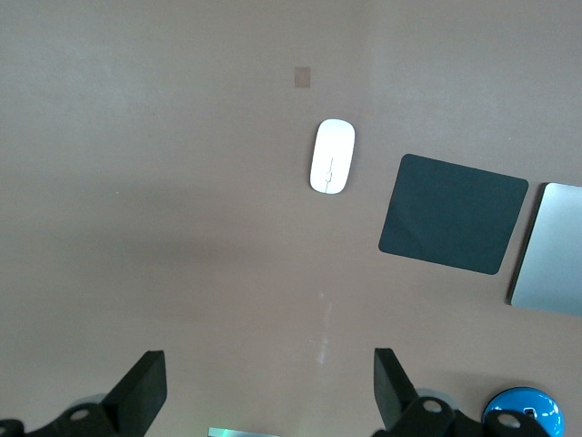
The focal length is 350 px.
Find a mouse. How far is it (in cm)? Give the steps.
Location: (336, 134)
Edges: (326, 193), (338, 119)
Size in pixels = √((338 − 326)² + (193 − 119)²) = 75 px
Actual size ≈ 11.3 cm
Distance from the camera = focal length × actual size / size in pixels = 350 × 11.3 / 75 = 52.7 cm
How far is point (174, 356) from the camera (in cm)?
63.3
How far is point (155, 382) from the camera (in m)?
0.141
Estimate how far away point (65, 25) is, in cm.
51.8
